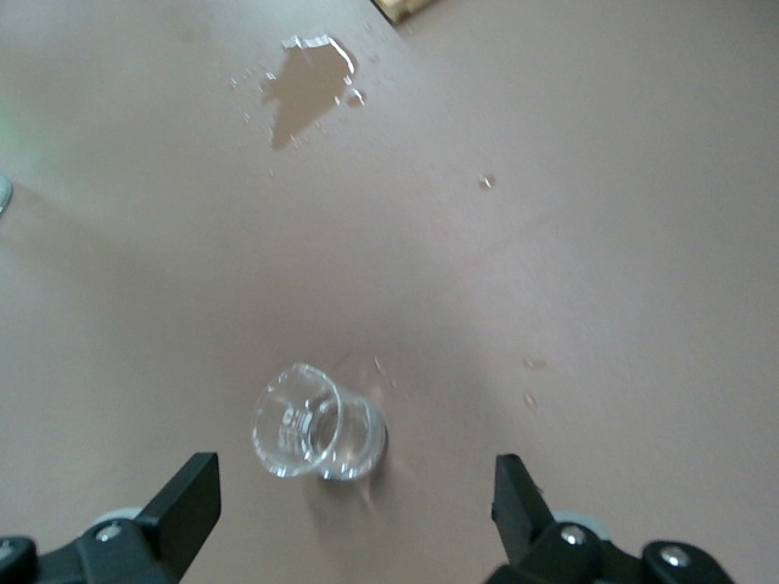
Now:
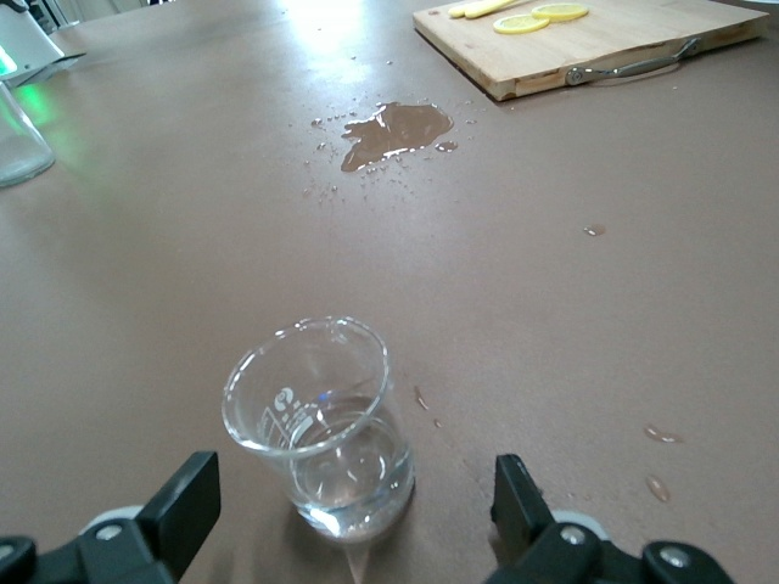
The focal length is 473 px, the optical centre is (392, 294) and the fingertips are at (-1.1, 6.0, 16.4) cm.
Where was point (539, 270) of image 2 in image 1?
[448, 235]
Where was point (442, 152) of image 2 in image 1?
[354, 108]
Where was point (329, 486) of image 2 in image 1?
[338, 452]
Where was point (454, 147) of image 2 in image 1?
[363, 99]
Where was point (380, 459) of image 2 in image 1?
[362, 421]
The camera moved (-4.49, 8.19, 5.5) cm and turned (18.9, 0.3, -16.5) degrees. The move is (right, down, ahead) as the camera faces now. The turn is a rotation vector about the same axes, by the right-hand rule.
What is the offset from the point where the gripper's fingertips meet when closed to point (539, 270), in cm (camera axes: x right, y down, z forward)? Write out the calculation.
In image 1: (448, 235)
Lens distortion: small
Without the rotation = (448, 235) rotated by (-18.9, -0.3, 16.5) degrees = (438, 409)
Disparity in y = 409 - 270 = 139 px
Pixels from centre = 409 - 294 = 115 px
Depth = (focal length · move down - pixels from centre · move ahead) / disparity = (473 · 8.19 - 115 · 5.5) / 139 = (3873.87 - 632.5) / 139 = 3241.37 / 139 = 23.3 cm
Right of the camera = (x - centre x) · depth / focal length = (539 - 392) · 23.3 / 473 = 7.2 cm
Down from the camera = (y - centre y) · depth / focal length = (270 - 294) · 23.3 / 473 = -1.2 cm
From the fingertips = (right, down, depth) - fingertips = (7.2, -1.2, 23.3) - (-1.1, 6.0, 16.4) = (8.3, -7.2, 6.9) cm
If I closed now, would that point be between the fingertips? no
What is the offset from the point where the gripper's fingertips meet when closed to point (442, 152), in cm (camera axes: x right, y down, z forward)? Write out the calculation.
In image 1: (354, 108)
Lens distortion: small
Without the rotation = (354, 108) rotated by (-18.9, -0.3, 16.5) degrees = (383, 268)
Disparity in y = 268 - 152 = 116 px
Pixels from centre = 268 - 294 = -26 px
Depth = (focal length · move down - pixels from centre · move ahead) / disparity = (473 · 8.19 - (-26) · 5.5) / 116 = (3873.87 - (-143)) / 116 = 4016.87 / 116 = 34.6 cm
Right of the camera = (x - centre x) · depth / focal length = (442 - 392) · 34.6 / 473 = 3.7 cm
Down from the camera = (y - centre y) · depth / focal length = (152 - 294) · 34.6 / 473 = -10.4 cm
From the fingertips = (right, down, depth) - fingertips = (3.7, -10.4, 34.6) - (-1.1, 6.0, 16.4) = (4.8, -16.4, 18.2) cm
If I closed now, would that point be between the fingertips? no
